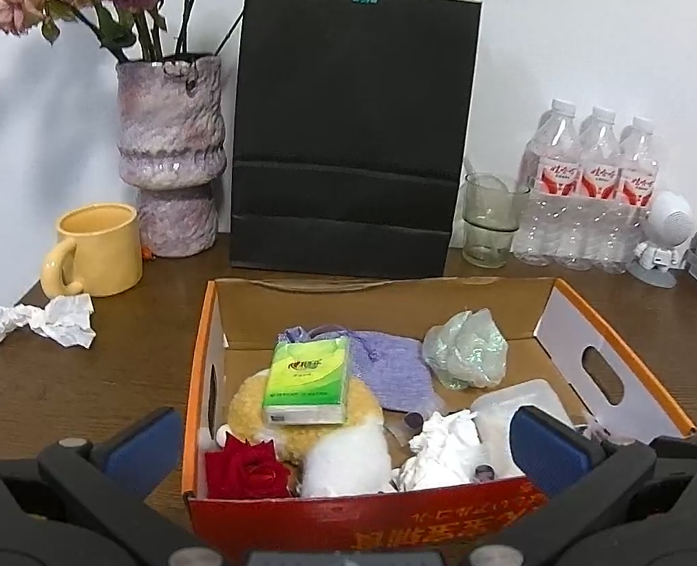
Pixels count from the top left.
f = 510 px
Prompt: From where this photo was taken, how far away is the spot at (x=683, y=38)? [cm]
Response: Approximately 56.1cm.

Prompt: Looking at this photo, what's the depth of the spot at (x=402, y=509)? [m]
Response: Approximately 0.255m.

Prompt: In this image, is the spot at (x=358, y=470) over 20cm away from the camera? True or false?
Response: True.

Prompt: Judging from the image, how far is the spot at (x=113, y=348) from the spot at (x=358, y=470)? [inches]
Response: Approximately 11.0in.

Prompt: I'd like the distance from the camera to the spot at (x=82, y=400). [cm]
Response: Approximately 37.8cm.

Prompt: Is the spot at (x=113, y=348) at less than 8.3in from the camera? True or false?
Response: False.

